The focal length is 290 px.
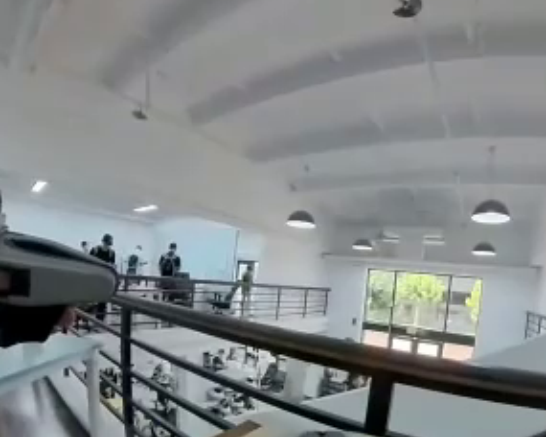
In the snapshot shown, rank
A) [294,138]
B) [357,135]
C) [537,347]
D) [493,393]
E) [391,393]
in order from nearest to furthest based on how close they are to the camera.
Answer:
[493,393]
[391,393]
[537,347]
[357,135]
[294,138]

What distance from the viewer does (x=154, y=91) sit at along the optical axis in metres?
4.224

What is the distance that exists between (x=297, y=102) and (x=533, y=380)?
4292 mm

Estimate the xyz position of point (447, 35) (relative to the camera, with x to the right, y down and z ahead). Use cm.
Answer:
(163.9, -195.7, 248.2)

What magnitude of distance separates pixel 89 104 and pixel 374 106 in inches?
164.61

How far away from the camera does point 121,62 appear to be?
3.473 m

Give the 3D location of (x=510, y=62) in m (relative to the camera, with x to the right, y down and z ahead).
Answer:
(2.381, -1.827, 2.385)

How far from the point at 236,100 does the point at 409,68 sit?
2361 millimetres

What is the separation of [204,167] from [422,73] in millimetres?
3911

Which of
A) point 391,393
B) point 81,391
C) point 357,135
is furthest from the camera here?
point 357,135

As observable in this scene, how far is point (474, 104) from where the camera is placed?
322.7 centimetres

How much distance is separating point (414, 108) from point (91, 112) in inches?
188.79

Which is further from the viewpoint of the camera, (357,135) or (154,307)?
(357,135)

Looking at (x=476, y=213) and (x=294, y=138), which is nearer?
(x=476, y=213)

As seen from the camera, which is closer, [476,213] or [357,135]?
[476,213]

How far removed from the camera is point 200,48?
11.002ft

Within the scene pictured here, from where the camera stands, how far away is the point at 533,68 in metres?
2.309

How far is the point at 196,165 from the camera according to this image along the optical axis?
5469 mm

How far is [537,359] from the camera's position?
121.3 cm

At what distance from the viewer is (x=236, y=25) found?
2963mm

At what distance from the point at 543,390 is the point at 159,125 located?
5.612 meters

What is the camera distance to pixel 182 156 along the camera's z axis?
537.9cm

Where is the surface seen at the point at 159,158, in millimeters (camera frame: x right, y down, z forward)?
(-2004, -1099, 5230)
